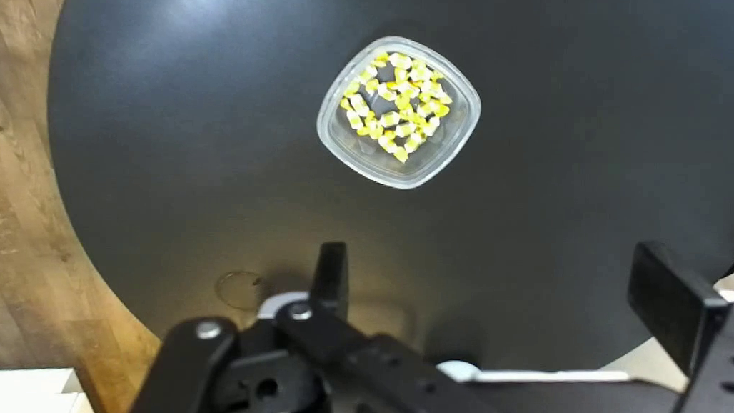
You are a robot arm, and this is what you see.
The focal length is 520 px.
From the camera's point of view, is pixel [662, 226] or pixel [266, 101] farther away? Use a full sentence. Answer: Of pixel [266, 101] and pixel [662, 226], the more distant from the viewpoint is pixel [662, 226].
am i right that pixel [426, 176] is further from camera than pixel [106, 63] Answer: Yes
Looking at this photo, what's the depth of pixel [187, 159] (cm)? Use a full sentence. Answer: Seen from the camera, pixel [187, 159] lies at a depth of 70.1 centimetres.
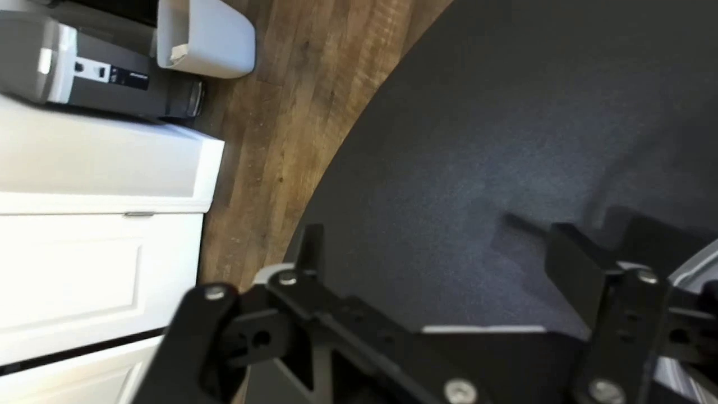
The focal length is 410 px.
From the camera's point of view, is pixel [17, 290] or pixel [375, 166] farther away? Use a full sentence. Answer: Of pixel [375, 166] and pixel [17, 290], the more distant from the viewpoint is pixel [17, 290].
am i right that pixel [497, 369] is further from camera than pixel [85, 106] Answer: No
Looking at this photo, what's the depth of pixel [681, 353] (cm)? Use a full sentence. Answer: Seen from the camera, pixel [681, 353] lies at a depth of 11.6 centimetres.
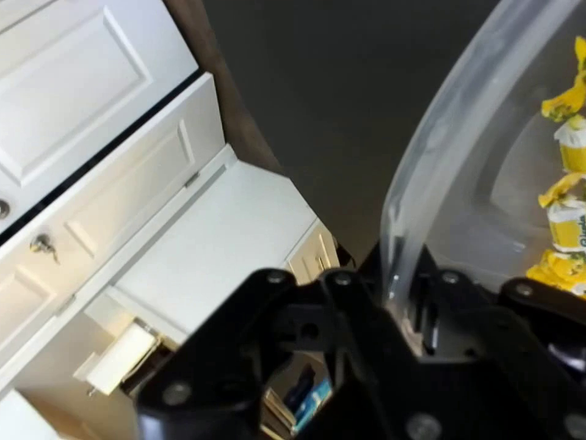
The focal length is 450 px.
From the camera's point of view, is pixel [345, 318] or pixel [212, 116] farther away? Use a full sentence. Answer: Of pixel [212, 116] and pixel [345, 318], the more distant from the viewpoint is pixel [212, 116].
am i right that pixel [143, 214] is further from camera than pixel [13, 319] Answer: Yes
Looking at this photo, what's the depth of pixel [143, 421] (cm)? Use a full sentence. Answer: Seen from the camera, pixel [143, 421] lies at a depth of 7.9 centimetres.
